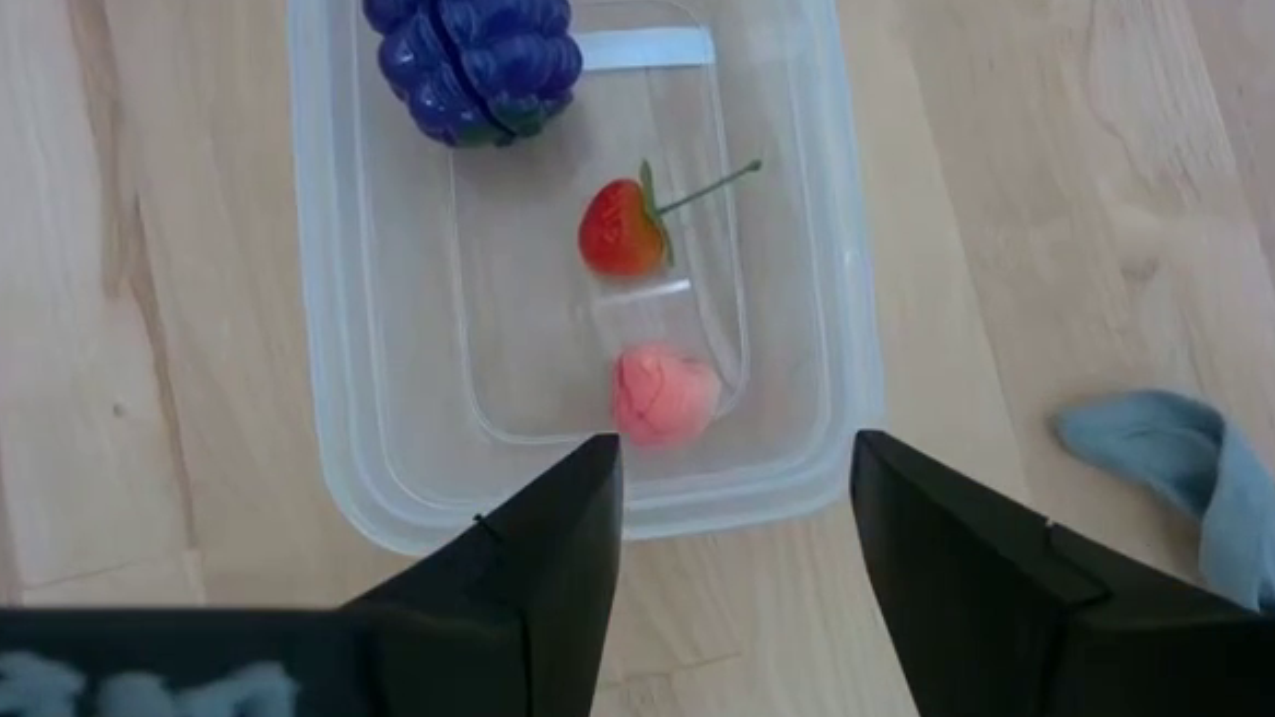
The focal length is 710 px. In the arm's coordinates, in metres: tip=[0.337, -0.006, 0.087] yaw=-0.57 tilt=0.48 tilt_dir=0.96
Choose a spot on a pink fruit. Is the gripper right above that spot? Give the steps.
Pink fruit: pixel (665, 394)
Going straight down, the gripper lands at: (697, 445)
Gap right in the picture: about -0.009 m
Gap up in the picture: about 0.013 m
Picture right, in the arm's axes = (cos(yaw), sin(yaw)) = (cos(-0.57), sin(-0.57)) = (0.842, -0.540)
Picture up, in the arm's axes = (-sin(yaw), cos(yaw)) = (0.540, 0.842)
Move = gap right * picture right + gap up * picture up = -0.009 * (0.842, -0.540) + 0.013 * (0.540, 0.842) = (-0.001, 0.016) m
New position = tip + move = (0.337, -0.006) + (-0.001, 0.016) = (0.336, 0.010) m
Distance to move = sqrt((-0.001)^2 + 0.016^2) = 0.016 m
Lined up (within 0.02 m)? 0.016 < 0.02, so yes
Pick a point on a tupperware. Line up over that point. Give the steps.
Tupperware: pixel (381, 488)
Going straight down, the gripper lands at: (697, 445)
Gap right in the picture: about -0.088 m
Gap up in the picture: about -0.013 m
Picture right, in the arm's axes = (cos(yaw), sin(yaw)) = (cos(-0.57), sin(-0.57)) = (0.842, -0.540)
Picture up, in the arm's axes = (-sin(yaw), cos(yaw)) = (0.540, 0.842)
Move = gap right * picture right + gap up * picture up = -0.088 * (0.842, -0.540) + (-0.013) * (0.540, 0.842) = (-0.081, 0.037) m
New position = tip + move = (0.337, -0.006) + (-0.081, 0.037) = (0.256, 0.031) m
Distance to move = sqrt((-0.081)^2 + 0.037^2) = 0.089 m
Lined up to begin with (within 0.02 m)? 0.089 >= 0.02, so no
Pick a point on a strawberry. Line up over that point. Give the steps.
Strawberry: pixel (620, 228)
Going straight down, the gripper lands at: (697, 445)
Gap right in the picture: about -0.021 m
Gap up in the picture: about 0.057 m
Picture right, in the arm's axes = (cos(yaw), sin(yaw)) = (cos(-0.57), sin(-0.57)) = (0.842, -0.540)
Picture up, in the arm's axes = (-sin(yaw), cos(yaw)) = (0.540, 0.842)
Move = gap right * picture right + gap up * picture up = -0.021 * (0.842, -0.540) + 0.057 * (0.540, 0.842) = (0.013, 0.059) m
New position = tip + move = (0.337, -0.006) + (0.013, 0.059) = (0.350, 0.053) m
Distance to move = sqrt(0.013^2 + 0.059^2) = 0.060 m
Lined up to begin with (within 0.02 m)? 0.060 >= 0.02, so no
